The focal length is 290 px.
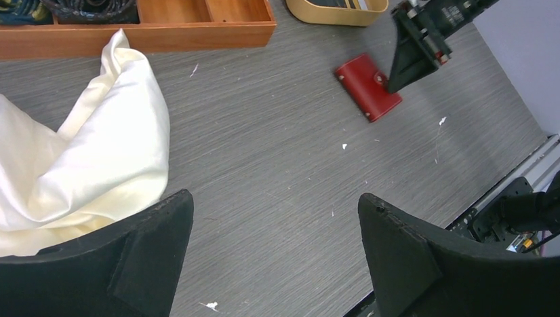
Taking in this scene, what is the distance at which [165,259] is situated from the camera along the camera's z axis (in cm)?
11.1

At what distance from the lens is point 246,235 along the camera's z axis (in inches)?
13.92

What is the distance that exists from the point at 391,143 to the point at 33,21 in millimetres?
484

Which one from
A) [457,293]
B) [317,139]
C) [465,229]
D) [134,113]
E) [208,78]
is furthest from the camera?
[465,229]

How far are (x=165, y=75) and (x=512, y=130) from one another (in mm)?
683

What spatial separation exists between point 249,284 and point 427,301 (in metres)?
0.290

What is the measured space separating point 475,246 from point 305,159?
1.107ft

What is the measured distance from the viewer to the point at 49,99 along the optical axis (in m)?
0.320

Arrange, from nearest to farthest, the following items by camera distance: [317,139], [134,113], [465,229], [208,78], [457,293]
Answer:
[457,293], [134,113], [208,78], [317,139], [465,229]

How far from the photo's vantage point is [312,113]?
0.442 m

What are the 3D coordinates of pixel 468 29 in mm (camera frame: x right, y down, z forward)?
(436, -297, 672)

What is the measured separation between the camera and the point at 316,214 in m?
0.394

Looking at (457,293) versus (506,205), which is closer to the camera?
(457,293)

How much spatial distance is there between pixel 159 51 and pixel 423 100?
45.3 cm

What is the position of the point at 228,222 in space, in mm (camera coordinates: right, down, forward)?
(-61, 77, 350)

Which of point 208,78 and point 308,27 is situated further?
point 308,27

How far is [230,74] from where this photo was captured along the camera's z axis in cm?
41.2

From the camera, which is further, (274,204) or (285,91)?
(285,91)

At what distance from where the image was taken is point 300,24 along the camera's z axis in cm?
48.8

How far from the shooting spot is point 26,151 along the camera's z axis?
247 millimetres

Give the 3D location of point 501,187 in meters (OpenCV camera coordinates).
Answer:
(0.415, 0.055, 0.545)

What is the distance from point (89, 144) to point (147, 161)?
0.159 feet

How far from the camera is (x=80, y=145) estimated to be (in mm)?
237
